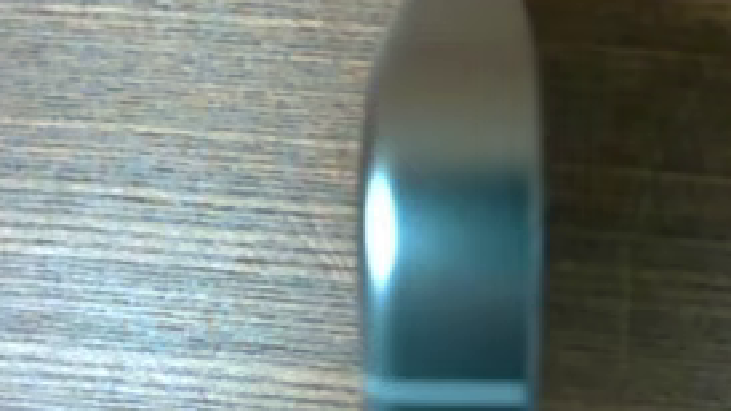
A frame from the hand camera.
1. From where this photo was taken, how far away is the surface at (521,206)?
approximately 1.8 in
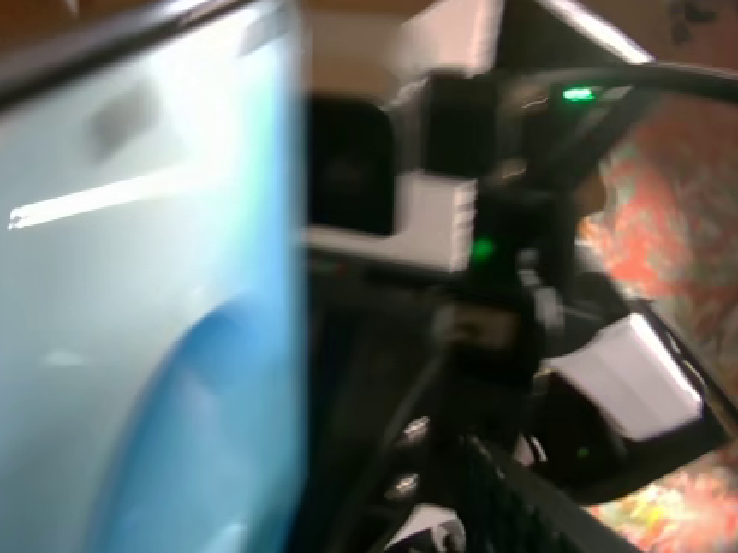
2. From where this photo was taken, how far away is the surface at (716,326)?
approximately 109.1 in
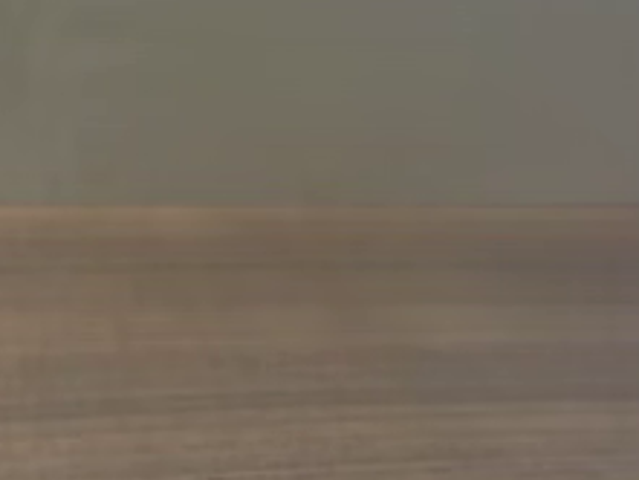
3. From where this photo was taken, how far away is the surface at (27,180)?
approximately 23.4 in
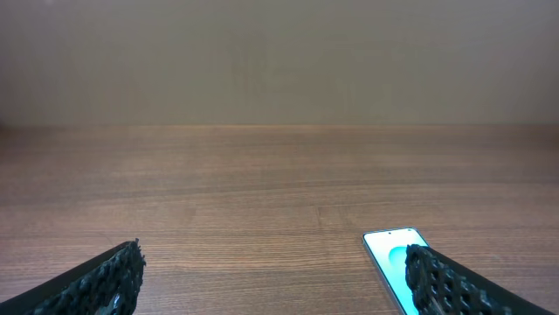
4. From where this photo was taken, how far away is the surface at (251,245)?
approximately 12.8 in
